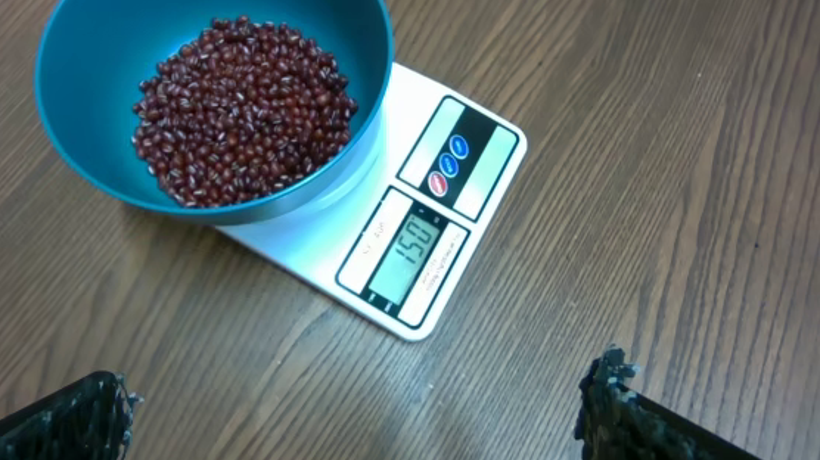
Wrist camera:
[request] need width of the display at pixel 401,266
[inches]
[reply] roughly 0.8 inches
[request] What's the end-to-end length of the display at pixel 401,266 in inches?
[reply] Approximately 2.0 inches.
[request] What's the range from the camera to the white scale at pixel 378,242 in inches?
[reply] 10.9 inches.
